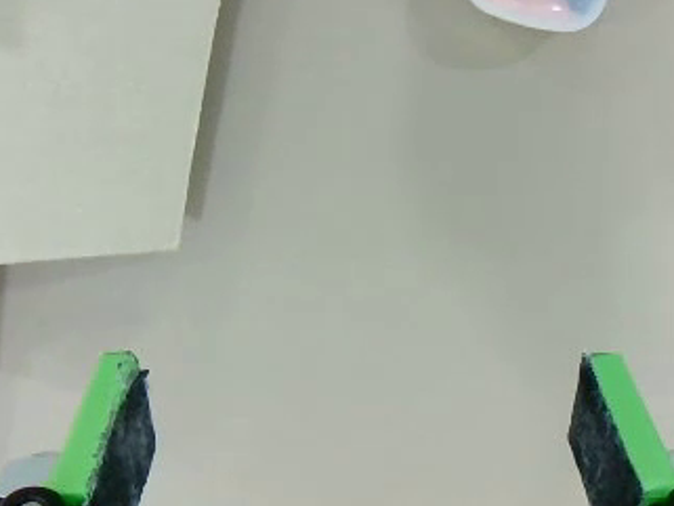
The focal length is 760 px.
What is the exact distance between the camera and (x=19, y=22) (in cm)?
24.5

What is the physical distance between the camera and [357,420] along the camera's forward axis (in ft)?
1.23

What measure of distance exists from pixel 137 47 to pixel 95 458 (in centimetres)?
20.2

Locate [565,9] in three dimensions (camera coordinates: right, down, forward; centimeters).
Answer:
(9.6, -10.3, 30.2)

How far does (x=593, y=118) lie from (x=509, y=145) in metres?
0.04

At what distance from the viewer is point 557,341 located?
358mm

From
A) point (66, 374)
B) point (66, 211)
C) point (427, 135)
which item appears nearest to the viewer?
point (66, 211)

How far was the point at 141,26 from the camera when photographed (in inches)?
10.73

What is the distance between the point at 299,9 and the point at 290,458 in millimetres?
222

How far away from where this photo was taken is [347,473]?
38.8cm

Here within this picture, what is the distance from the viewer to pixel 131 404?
0.421 ft

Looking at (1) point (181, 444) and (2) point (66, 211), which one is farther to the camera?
(1) point (181, 444)

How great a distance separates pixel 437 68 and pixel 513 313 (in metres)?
0.12

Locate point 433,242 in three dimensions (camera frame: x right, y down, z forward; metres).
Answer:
(0.043, -0.004, 0.341)

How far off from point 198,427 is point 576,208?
8.45 inches

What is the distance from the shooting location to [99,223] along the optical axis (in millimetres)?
297

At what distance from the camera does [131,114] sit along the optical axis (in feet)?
0.94

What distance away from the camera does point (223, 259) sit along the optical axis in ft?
1.14

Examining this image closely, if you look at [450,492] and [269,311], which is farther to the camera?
[450,492]

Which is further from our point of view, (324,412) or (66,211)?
(324,412)

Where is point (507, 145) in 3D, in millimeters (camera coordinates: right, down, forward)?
(74, -46, 325)

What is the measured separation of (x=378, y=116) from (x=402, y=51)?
0.03m

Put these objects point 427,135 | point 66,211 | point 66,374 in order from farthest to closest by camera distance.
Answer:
point 66,374, point 427,135, point 66,211
